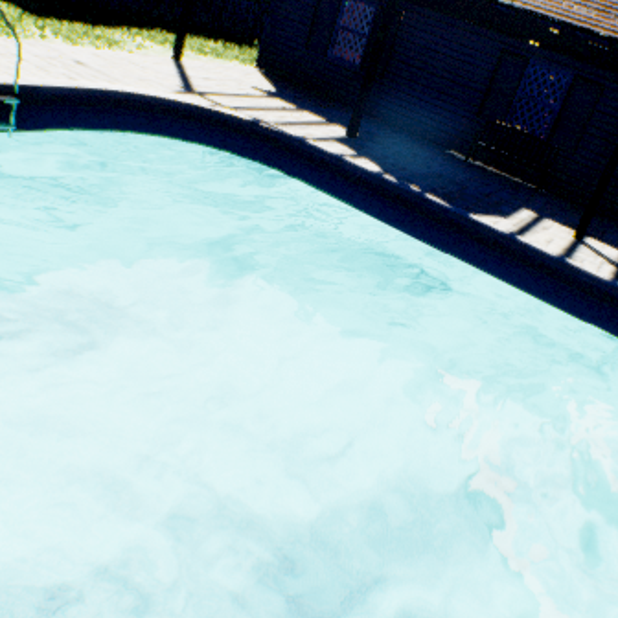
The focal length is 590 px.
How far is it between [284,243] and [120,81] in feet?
12.7

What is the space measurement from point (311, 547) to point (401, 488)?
1.47 meters

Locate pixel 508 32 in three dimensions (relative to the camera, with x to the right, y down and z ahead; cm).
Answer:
(443, -616, 1198)

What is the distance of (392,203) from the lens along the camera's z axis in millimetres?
9386

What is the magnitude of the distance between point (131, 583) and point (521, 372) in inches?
239

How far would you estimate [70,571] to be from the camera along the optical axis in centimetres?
548

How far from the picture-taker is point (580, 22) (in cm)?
1107

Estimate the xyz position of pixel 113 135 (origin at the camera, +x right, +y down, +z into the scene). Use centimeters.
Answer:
(-313, -288, 977)

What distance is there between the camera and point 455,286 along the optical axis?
9207mm

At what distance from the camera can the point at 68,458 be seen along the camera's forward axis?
6.44 m

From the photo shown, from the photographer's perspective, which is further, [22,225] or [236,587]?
[22,225]

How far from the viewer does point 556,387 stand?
8.79 m

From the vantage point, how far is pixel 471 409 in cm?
854

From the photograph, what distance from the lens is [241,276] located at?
1066 cm

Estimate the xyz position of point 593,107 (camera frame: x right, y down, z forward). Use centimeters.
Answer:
(609, -432, 1152)

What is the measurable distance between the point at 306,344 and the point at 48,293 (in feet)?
12.1

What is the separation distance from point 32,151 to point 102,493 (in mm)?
5268

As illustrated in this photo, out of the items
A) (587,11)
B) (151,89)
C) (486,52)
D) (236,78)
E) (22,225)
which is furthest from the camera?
(236,78)

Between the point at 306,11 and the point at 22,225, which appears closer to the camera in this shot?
the point at 22,225

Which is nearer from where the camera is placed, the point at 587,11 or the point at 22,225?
the point at 22,225

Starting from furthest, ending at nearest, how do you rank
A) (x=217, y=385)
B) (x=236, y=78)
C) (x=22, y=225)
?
(x=236, y=78) > (x=22, y=225) > (x=217, y=385)

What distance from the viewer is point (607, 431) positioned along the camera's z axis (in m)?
8.04

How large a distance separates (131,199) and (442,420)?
21.2ft
